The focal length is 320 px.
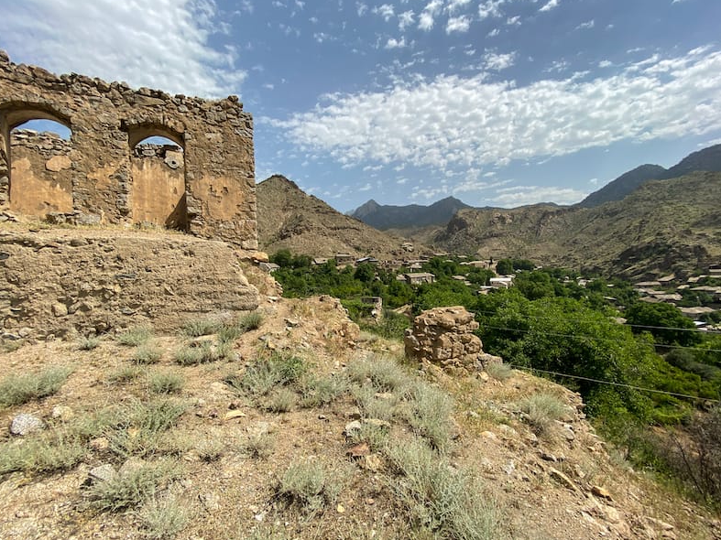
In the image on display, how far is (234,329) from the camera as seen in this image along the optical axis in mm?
5249

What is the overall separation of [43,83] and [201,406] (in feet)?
24.9

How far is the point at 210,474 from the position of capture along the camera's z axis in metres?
2.52

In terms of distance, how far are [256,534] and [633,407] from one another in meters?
16.2

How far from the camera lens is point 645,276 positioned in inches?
1842

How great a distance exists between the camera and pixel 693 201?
185 feet

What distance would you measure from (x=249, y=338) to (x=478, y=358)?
16.1 feet

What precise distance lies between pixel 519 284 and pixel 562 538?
40.9m

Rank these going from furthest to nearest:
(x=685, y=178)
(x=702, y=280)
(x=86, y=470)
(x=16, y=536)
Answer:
(x=685, y=178), (x=702, y=280), (x=86, y=470), (x=16, y=536)

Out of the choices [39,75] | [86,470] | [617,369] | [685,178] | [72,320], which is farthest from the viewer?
[685,178]

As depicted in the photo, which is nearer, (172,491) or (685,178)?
(172,491)

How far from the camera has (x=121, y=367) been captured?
154 inches

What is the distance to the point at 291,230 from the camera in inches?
2558

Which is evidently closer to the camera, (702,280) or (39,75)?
(39,75)

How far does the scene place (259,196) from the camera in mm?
67022

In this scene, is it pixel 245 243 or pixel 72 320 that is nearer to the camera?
pixel 72 320

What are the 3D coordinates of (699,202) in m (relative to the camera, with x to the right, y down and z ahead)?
(58.82, -11.67, 55.32)

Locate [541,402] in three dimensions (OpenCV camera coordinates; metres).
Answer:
(2.90, 2.12, 5.09)

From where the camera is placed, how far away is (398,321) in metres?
26.7

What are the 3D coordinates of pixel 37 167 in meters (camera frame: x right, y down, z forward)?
(-8.21, -2.59, 8.05)

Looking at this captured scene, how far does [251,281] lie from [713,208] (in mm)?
75162

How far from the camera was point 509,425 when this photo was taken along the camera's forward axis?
4.30 metres

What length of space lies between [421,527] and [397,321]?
24.7m
